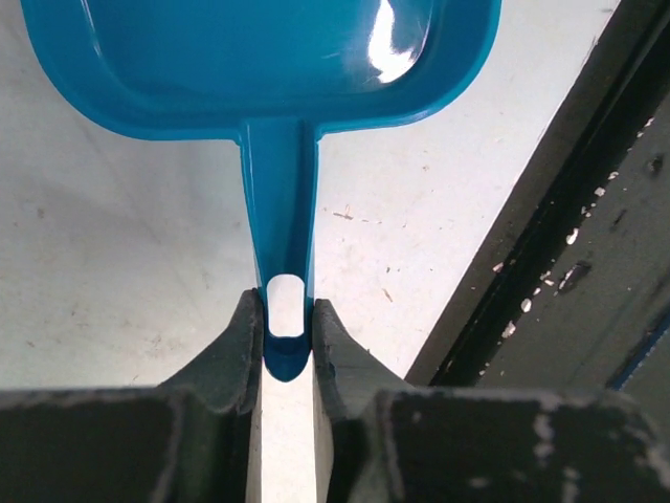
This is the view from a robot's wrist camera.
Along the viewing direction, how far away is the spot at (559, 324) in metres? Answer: 0.201 metres
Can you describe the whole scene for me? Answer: Two dark gripper fingers at the bottom pinch the handle of a shiny blue plastic pan, around a hole near the handle's end. Beneath it is a whitish surface with smudges and a few small brownish bits. On the right, a black edge runs diagonally beside a dark grey area dotted with pale crumbs or flakes.
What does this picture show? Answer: A dark two-fingered gripper is holding a glossy blue plastic item, which looks like a dustpan, by its handle above a scuffed white surface.
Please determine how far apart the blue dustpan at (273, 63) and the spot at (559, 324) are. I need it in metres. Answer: 0.161 metres
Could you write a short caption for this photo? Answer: A gripper holds a blue plastic pan by its handle.
